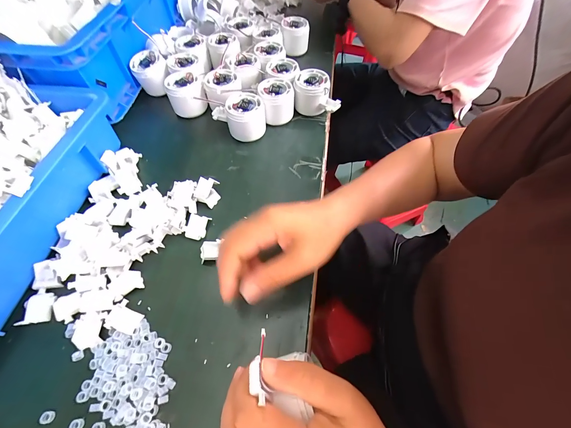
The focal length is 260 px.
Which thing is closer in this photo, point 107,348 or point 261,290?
point 261,290

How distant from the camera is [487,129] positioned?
252 mm

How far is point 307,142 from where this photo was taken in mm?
404

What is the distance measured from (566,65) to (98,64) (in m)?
2.15

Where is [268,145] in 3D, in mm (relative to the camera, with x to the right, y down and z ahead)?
(-26, -107, 403)

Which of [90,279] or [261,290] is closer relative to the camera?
[261,290]

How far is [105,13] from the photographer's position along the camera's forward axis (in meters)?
0.38

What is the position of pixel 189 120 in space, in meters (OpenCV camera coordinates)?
(-0.167, -0.163, 0.444)

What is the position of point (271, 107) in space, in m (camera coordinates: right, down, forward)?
(-0.022, -0.164, 0.394)

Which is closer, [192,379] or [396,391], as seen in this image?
[192,379]

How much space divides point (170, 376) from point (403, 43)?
2.067ft

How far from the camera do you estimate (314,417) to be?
0.17 metres

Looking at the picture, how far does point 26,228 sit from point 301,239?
0.30m

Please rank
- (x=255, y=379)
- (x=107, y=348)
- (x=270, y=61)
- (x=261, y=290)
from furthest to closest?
(x=270, y=61), (x=107, y=348), (x=261, y=290), (x=255, y=379)

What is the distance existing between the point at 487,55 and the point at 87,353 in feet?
2.81

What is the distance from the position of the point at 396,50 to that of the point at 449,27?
0.373 ft

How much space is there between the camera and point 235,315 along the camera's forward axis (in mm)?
275

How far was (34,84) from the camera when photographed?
13.16 inches

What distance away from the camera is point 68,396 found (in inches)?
9.33

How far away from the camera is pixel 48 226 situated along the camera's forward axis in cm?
29.8

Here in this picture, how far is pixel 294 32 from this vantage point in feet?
1.66

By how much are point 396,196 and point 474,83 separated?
518 millimetres

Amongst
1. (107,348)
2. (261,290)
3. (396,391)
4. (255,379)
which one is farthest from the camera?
(396,391)
